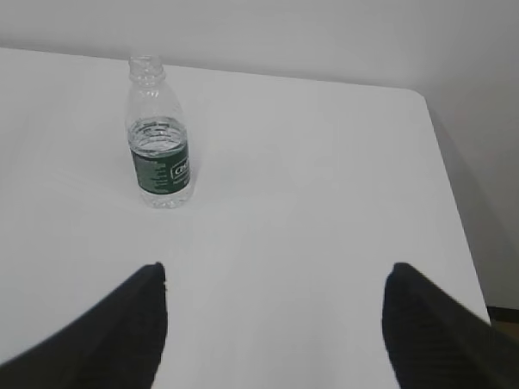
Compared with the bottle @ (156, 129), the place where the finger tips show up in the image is lower.
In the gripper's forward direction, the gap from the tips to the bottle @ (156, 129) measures 31.2 centimetres.
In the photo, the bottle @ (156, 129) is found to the left of the gripper.
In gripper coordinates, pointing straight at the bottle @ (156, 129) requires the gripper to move down.
